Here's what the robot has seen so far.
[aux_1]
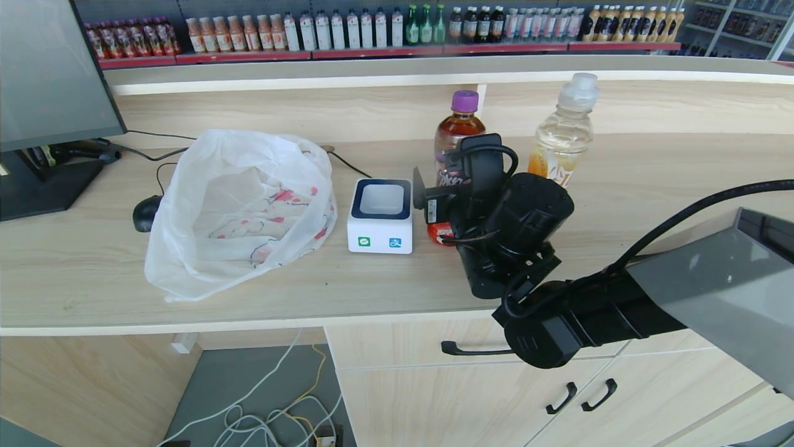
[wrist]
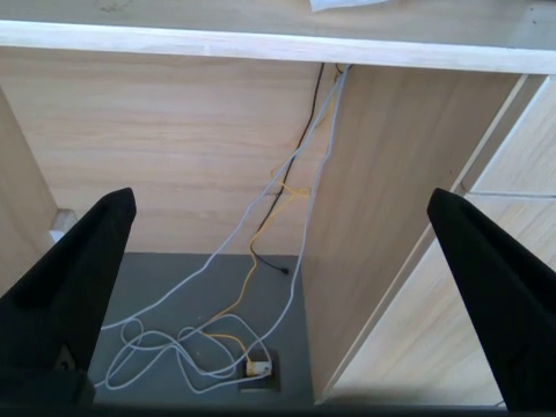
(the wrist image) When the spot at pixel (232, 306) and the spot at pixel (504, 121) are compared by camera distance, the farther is the spot at pixel (232, 306).
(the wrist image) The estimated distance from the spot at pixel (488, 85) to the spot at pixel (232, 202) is 79.4 centimeters.
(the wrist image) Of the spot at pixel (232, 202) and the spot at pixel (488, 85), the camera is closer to the spot at pixel (488, 85).
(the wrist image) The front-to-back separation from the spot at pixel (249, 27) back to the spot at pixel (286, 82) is 57.0 centimeters.
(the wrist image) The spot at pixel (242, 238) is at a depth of 121.0 centimeters.
